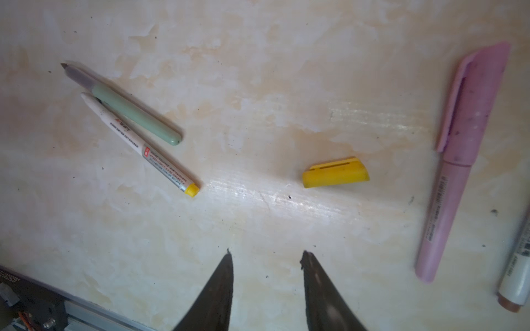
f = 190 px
The pink pen at pixel (459, 160): nearer than 5 cm to the end effector's fingertips? True or false?
false
From the wrist cam's point of view, where is the yellow cap relative to the gripper's aim, horizontally and vertically? No need to be exact. Tell me briefly.
Approximately 5 cm to the right and 2 cm up.
Side offset from my fingertips to the uncapped pale green pen at pixel (134, 114)? No need to be exact. Answer in a sentence.
It's 10 cm to the left.
With 20 cm more along my pointing direction, would I still be short of the uncapped pale green pen at pixel (134, 114)? True or false?
false
Looking down the gripper's axis, how far ahead of the tips is the yellow cap? No need to be exact. Answer in a sentence.
I'd say 4 cm.
